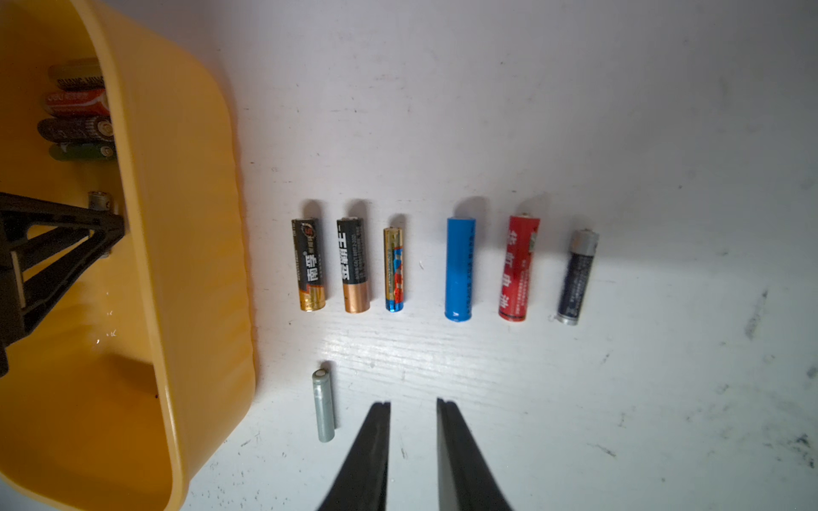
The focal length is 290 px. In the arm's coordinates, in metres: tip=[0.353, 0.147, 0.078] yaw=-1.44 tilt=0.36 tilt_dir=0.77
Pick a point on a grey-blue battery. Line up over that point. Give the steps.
Grey-blue battery: at (458, 226)
Spot straight below the gripper: (435, 329)
Error right in the picture ≈ 0.011 m
Error up in the picture ≈ 0.055 m
Picture right, in the arm's axes = (cos(yaw), sin(yaw)) = (cos(-1.44), sin(-1.44)) = (0.130, -0.991)
Picture up, in the arm's axes = (-sin(yaw), cos(yaw)) = (0.991, 0.130)
Move = error right × picture right + error up × picture up = 0.011 × (0.130, -0.991) + 0.055 × (0.991, 0.130) = (0.056, -0.004) m
New position = tip + move = (0.353, 0.147) + (0.056, -0.004) = (0.409, 0.143) m
Distance to move = √(0.056² + (-0.004)²) = 0.056 m
Lined up before the move (within 0.02 m)? 0.056 ≥ 0.02, so no
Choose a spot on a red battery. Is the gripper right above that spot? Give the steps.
Red battery: at (524, 226)
Spot straight below the gripper: (435, 329)
Error right in the picture ≈ 0.040 m
Error up in the picture ≈ 0.056 m
Picture right, in the arm's axes = (cos(yaw), sin(yaw)) = (cos(-1.44), sin(-1.44)) = (0.130, -0.991)
Picture up, in the arm's axes = (-sin(yaw), cos(yaw)) = (0.991, 0.130)
Move = error right × picture right + error up × picture up = 0.040 × (0.130, -0.991) + 0.056 × (0.991, 0.130) = (0.061, -0.032) m
New position = tip + move = (0.353, 0.147) + (0.061, -0.032) = (0.414, 0.115) m
Distance to move = √(0.061² + (-0.032)²) = 0.069 m
Lined up (within 0.02 m)? 0.069 ≥ 0.02, so no
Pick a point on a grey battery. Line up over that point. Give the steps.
Grey battery: at (586, 238)
Spot straight below the gripper: (435, 329)
Error right in the picture ≈ 0.067 m
Error up in the picture ≈ 0.052 m
Picture right, in the arm's axes = (cos(yaw), sin(yaw)) = (cos(-1.44), sin(-1.44)) = (0.130, -0.991)
Picture up, in the arm's axes = (-sin(yaw), cos(yaw)) = (0.991, 0.130)
Move = error right × picture right + error up × picture up = 0.067 × (0.130, -0.991) + 0.052 × (0.991, 0.130) = (0.060, -0.060) m
New position = tip + move = (0.353, 0.147) + (0.060, -0.060) = (0.413, 0.087) m
Distance to move = √(0.060² + (-0.060)²) = 0.085 m
Lined up before the move (within 0.02 m)? 0.085 ≥ 0.02, so no
